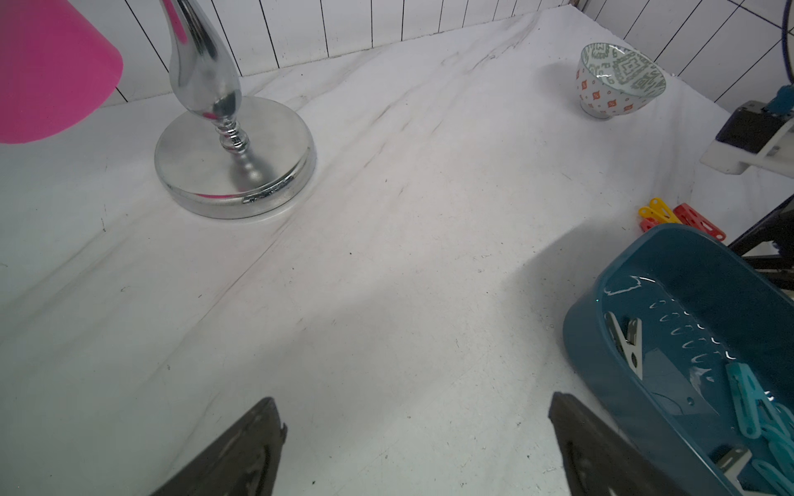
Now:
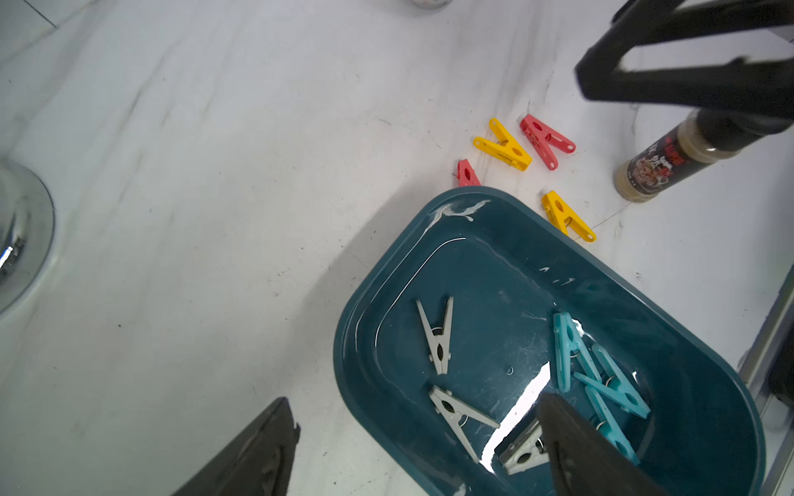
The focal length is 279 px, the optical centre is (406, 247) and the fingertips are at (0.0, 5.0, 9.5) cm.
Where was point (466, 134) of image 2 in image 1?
[630, 203]
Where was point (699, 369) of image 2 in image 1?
out of view
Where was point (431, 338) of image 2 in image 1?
[625, 346]
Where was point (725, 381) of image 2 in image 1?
out of view
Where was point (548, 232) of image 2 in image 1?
[751, 274]
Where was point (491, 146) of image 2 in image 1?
[658, 216]
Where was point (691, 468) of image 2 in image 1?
out of view
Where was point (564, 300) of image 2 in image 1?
[739, 352]
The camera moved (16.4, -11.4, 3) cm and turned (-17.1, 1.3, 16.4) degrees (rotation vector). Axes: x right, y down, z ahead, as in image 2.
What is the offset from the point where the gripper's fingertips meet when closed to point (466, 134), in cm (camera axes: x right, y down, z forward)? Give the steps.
Match in image 1: (630, 203)
Lens distortion: small
Without the rotation = (630, 203) rotated by (17.1, -1.3, -16.4) degrees = (613, 42)
Shift in x = 613 - 466 = 147 px
Pixels from centre = 613 - 406 = 207 px
Depth = (focal length * move right - pixels from centre * move ahead) / shift = (279 * 16.4 - 207 * 3) / 147 = (4575.6 - 621) / 147 = 3954.6 / 147 = 26.9 cm
Right of the camera: about 5.8 cm
Down from the camera: about -10.3 cm
From the fingertips = (right, down, depth) - fingertips = (5.8, -10.3, 26.9) - (0.0, 5.0, 9.5) = (5.8, -15.3, 17.4) cm
Would the fingertips close on that exact spot? no
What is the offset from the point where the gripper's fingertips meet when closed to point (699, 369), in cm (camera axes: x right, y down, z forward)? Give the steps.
Match in image 1: out of view, so can't triangulate
Depth by eye: about 17.6 cm
Right of the camera: about 18.6 cm
Down from the camera: about 7.2 cm
From the fingertips = (right, down, depth) - fingertips = (18.6, 7.2, 17.6) - (0.0, 5.0, 9.5) = (18.6, 2.2, 8.1) cm
Would the fingertips close on that exact spot? no
